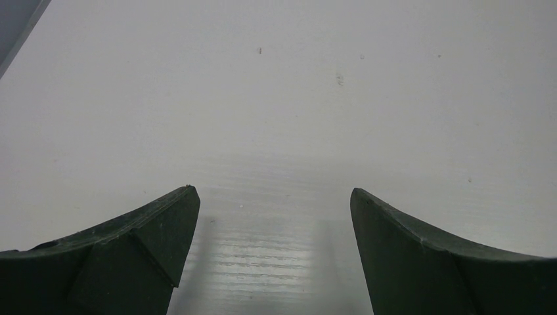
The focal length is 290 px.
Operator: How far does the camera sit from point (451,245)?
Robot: 7.3 cm.
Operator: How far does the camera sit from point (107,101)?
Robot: 21.7 cm.
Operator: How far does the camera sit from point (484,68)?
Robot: 26.2 cm.
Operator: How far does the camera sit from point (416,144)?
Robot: 21.9 cm.
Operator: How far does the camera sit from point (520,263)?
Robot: 4.1 cm.
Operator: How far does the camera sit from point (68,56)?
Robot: 23.4 cm.
